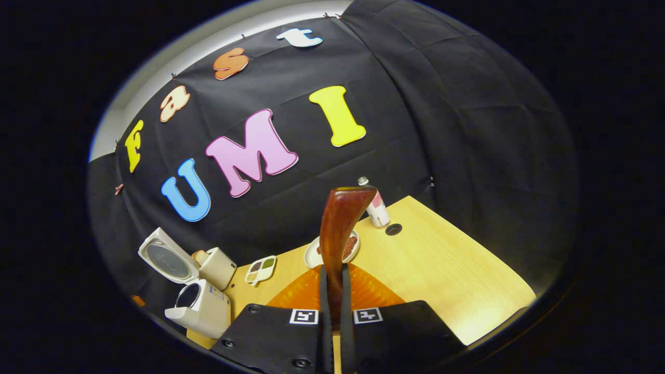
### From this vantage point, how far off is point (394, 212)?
52.8 centimeters.

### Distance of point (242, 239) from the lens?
68.8 centimeters.

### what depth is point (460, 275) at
20.5 centimeters.

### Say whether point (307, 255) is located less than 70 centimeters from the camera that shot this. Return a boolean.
True

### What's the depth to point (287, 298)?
8.1 centimeters.

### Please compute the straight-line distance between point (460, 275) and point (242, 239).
83.7 centimeters.

